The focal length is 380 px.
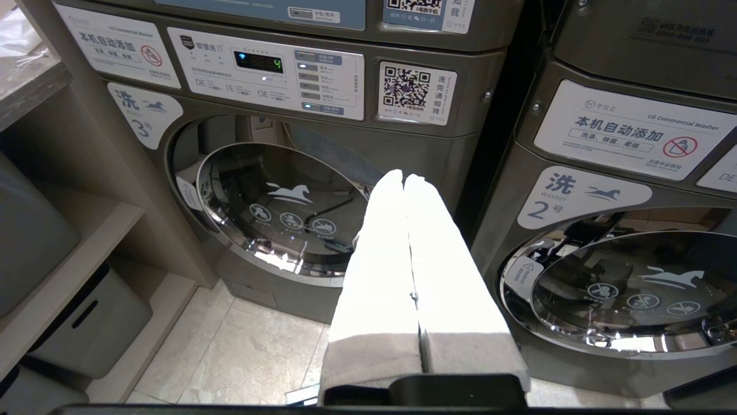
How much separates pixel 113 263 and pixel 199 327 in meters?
0.39

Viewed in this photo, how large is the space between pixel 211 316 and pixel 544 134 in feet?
3.86

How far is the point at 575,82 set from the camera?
1.450 feet

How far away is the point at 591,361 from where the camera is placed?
986 mm

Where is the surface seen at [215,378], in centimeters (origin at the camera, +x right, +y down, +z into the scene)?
(-47.1, 50.7, 115.0)

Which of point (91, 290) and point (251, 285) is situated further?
point (251, 285)

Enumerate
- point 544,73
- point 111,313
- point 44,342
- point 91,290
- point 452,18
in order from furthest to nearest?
point 111,313 → point 91,290 → point 44,342 → point 544,73 → point 452,18

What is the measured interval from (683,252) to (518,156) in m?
0.34

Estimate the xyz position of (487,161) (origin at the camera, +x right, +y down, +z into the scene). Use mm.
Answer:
(207, -89, 663)

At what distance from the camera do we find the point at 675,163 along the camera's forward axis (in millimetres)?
477

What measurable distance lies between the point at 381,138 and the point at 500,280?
41.8cm

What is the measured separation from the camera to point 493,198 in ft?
2.16

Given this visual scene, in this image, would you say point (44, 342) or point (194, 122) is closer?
point (194, 122)

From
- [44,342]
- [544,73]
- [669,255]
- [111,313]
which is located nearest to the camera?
[544,73]

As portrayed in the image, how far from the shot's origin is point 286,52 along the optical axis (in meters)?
0.49

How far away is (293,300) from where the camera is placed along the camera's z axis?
116.4 centimetres

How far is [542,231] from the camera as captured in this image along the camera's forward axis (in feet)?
2.13

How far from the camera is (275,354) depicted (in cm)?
120.1

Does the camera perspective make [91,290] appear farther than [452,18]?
Yes

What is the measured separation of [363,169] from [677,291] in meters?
0.62

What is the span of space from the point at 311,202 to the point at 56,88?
1.590 ft

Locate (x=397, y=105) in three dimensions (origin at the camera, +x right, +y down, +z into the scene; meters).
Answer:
(0.038, -0.149, 0.529)

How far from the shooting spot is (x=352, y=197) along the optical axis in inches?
28.71
